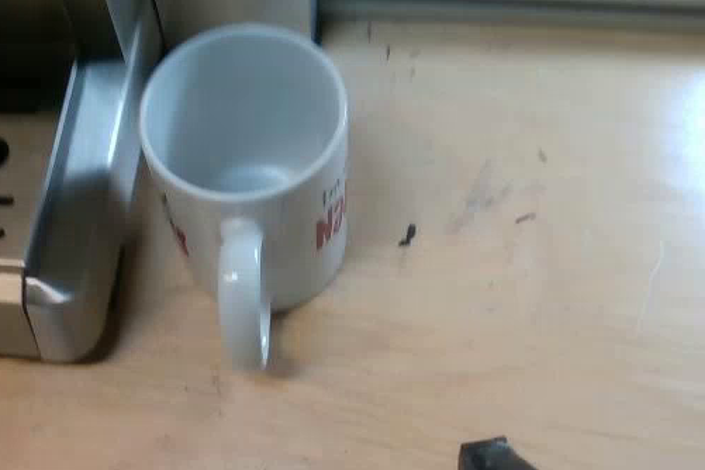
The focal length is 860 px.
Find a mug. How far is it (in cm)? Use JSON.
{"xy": [248, 117], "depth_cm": 37.9}
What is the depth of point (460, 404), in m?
0.377
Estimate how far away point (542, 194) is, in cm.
41.5
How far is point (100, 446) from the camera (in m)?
0.382
